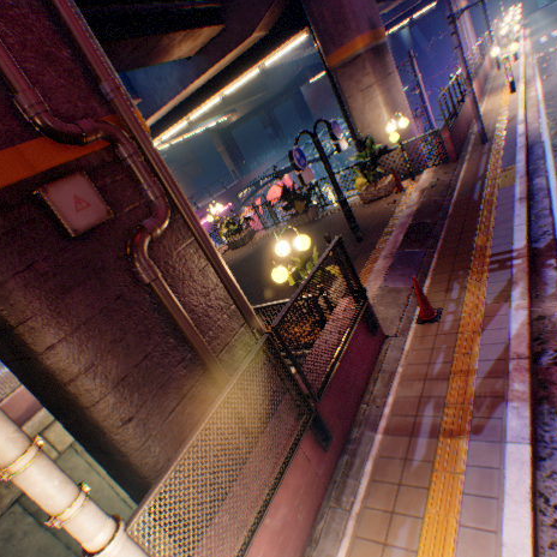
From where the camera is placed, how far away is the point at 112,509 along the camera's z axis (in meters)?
12.4

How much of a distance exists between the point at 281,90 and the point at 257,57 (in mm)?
34185

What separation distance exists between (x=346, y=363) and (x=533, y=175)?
8447mm

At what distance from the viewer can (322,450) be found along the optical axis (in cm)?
471

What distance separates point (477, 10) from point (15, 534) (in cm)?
6187

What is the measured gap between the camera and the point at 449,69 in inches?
1405

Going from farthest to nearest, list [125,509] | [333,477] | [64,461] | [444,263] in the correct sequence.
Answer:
[125,509] > [64,461] > [444,263] > [333,477]

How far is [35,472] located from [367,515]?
355 centimetres

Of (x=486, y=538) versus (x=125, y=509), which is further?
(x=125, y=509)

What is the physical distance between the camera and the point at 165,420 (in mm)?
4734

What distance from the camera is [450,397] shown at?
509 cm

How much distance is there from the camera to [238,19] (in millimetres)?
14356

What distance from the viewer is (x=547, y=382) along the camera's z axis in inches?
192

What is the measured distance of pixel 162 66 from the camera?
54.4ft

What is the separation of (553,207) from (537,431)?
6.16 metres

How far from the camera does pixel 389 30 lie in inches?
1627

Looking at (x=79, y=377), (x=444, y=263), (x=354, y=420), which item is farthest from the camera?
(x=444, y=263)

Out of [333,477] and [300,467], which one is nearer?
[300,467]

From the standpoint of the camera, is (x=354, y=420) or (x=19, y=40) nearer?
(x=19, y=40)

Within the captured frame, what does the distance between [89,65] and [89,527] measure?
4928 mm

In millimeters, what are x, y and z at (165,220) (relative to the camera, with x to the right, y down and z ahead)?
(-1487, -734, 5020)

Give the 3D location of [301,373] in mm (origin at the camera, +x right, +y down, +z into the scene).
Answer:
(262, 1117, 4363)

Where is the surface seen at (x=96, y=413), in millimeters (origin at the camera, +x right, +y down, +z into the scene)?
(-2087, 1560, 4213)
